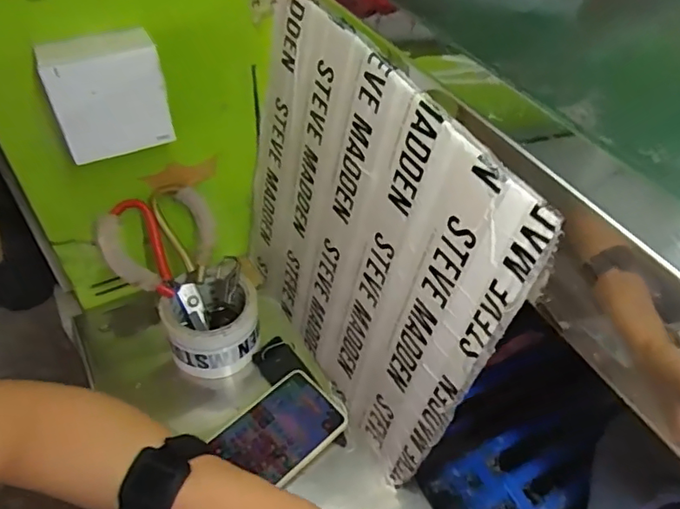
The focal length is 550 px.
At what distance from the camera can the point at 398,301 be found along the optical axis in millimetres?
428

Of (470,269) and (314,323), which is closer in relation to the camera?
(470,269)

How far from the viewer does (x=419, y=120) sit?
363 millimetres

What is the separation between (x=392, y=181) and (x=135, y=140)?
22.4 centimetres

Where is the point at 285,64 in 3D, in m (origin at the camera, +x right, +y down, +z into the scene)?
(-0.050, -0.174, 0.498)

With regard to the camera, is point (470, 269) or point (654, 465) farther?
point (654, 465)

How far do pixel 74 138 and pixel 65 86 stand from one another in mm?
44

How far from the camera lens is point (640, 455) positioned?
52.6 centimetres

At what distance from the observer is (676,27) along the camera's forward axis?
60.1 cm

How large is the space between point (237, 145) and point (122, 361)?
0.322 meters

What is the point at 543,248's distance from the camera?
299 mm

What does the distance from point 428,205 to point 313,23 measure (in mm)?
195

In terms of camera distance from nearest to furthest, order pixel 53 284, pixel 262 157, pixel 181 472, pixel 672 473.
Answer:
pixel 181 472, pixel 672 473, pixel 262 157, pixel 53 284

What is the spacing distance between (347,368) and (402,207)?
20.7cm

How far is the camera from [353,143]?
0.436m

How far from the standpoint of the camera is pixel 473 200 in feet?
1.093

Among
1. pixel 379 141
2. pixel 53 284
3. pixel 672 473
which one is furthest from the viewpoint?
pixel 53 284

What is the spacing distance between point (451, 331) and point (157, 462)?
21.1 cm

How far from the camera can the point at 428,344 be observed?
0.408 m

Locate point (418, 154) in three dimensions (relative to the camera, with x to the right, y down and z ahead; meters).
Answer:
(0.053, -0.068, 0.372)

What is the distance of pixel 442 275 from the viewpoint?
0.373 meters

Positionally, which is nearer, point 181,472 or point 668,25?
point 181,472

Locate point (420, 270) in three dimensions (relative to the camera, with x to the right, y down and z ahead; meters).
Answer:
(0.058, 0.011, 0.392)
